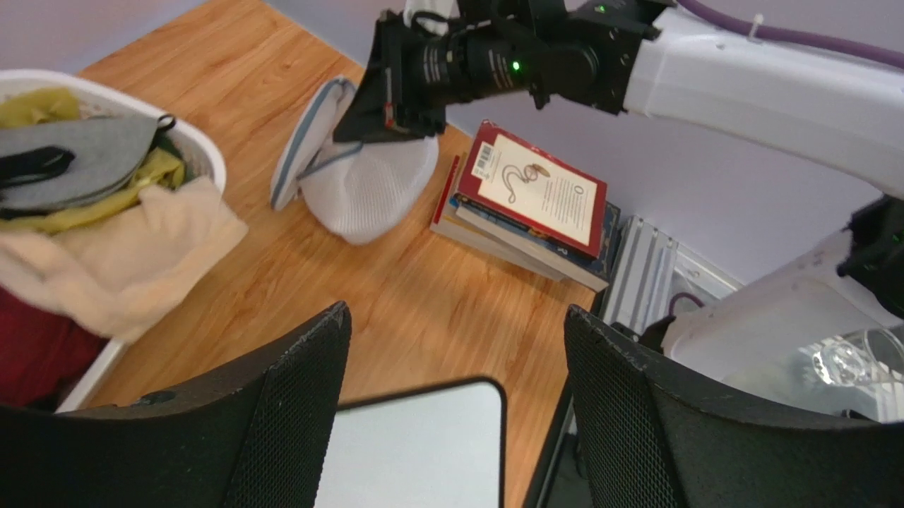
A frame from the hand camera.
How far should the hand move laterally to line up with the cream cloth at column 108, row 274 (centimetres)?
Left by 27.4 centimetres.
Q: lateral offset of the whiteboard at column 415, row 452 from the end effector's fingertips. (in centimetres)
Left by 2.9 centimetres.
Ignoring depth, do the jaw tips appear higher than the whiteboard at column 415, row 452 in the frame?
Yes.
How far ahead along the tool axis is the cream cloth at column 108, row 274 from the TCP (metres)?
0.135 metres.
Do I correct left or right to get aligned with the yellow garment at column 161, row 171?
Left.
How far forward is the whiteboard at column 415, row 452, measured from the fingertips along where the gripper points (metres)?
0.019 metres.
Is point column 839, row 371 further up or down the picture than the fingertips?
Down.
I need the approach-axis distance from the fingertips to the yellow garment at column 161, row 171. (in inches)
9.9 inches.
